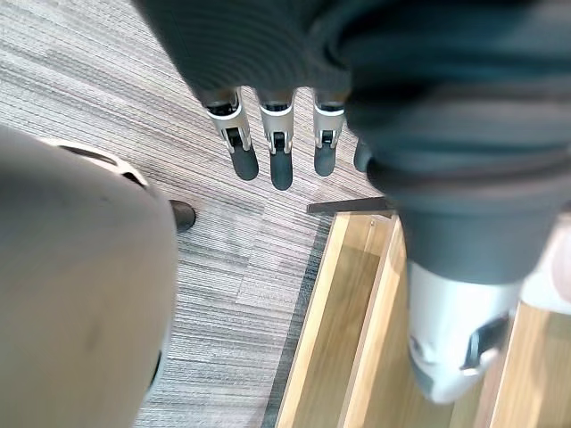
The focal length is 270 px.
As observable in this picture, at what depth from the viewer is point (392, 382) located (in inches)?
14.35

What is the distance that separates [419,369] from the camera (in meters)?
0.08

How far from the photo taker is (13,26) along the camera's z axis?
1.332 ft

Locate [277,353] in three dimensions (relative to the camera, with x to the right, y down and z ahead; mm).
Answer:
(-38, 295, 594)

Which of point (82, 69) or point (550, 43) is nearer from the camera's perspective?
point (550, 43)

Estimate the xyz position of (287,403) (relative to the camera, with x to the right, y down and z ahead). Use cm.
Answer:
(-1.2, 34.6, 50.7)

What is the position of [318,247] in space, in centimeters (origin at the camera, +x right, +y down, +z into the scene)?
(5.7, 6.3, 63.0)

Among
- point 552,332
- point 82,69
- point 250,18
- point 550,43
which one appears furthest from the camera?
point 82,69

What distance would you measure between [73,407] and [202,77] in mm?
121

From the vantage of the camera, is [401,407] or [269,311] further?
[269,311]

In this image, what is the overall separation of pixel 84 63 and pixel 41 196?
19.90 inches

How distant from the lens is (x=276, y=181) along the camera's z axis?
17.4 cm

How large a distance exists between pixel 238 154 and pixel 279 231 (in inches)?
17.00

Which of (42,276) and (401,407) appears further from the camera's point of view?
(401,407)

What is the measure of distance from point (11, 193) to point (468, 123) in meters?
0.13

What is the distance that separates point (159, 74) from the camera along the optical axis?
19.34 inches

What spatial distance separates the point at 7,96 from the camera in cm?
40.8

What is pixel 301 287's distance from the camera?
0.61 m

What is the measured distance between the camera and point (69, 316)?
9.4 centimetres

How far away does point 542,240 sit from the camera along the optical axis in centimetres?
5.7

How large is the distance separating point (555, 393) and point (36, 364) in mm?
357

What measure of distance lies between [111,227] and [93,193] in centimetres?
1.8

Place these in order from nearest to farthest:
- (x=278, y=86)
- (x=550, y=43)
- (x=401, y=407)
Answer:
(x=550, y=43), (x=278, y=86), (x=401, y=407)
